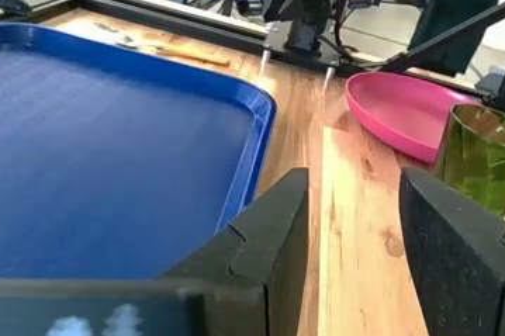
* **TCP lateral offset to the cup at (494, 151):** right 0.131 metres
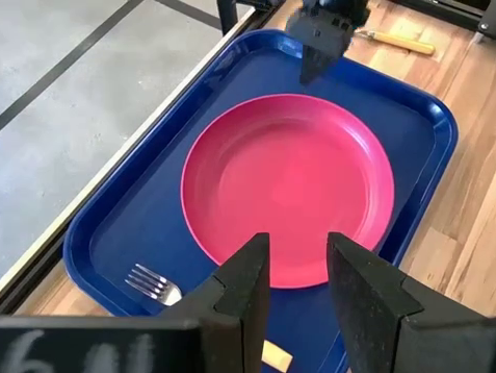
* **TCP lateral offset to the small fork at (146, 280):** left 0.159 metres
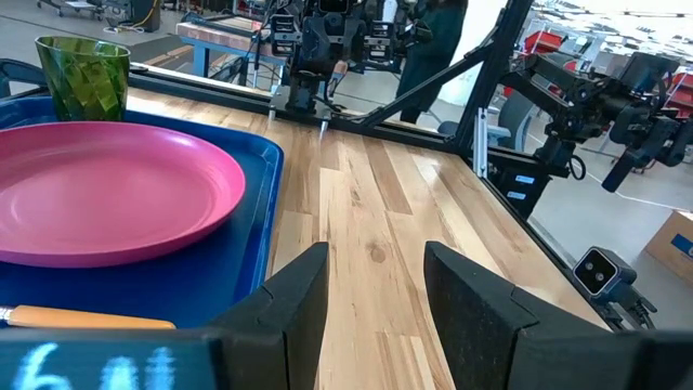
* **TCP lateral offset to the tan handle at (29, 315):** left 0.213 metres
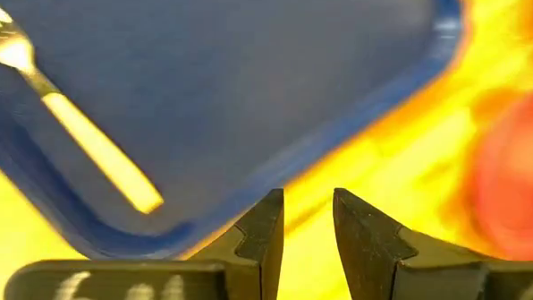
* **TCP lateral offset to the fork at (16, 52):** left 0.203 metres
